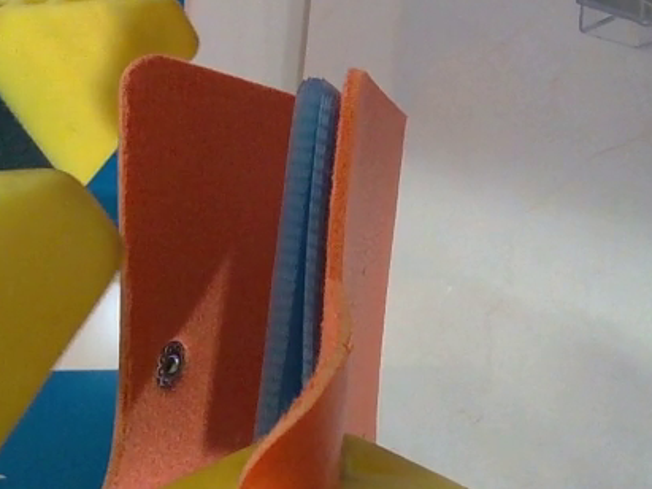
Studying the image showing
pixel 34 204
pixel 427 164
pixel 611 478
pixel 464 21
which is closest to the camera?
pixel 34 204

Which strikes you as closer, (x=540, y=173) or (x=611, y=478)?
(x=611, y=478)

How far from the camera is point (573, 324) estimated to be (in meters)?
0.263

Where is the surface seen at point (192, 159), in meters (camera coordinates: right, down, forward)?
(-0.023, -0.014, 0.106)

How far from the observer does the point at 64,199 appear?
7.2 centimetres

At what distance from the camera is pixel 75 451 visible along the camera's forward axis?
2.221 ft

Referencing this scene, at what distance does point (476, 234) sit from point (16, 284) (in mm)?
291

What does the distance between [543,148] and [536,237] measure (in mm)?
40

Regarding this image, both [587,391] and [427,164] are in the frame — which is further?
[427,164]

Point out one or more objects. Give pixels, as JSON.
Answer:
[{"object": "orange card holder", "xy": [222, 259]}]

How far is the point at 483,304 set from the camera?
327 millimetres

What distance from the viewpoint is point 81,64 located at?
0.522ft

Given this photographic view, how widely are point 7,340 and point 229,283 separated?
0.045 meters

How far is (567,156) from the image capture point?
0.887ft

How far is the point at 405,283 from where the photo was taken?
16.35 inches

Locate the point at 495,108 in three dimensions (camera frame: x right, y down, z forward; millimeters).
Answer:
(87, -70, 323)

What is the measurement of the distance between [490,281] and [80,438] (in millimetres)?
545

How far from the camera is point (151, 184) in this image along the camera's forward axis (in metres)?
0.102
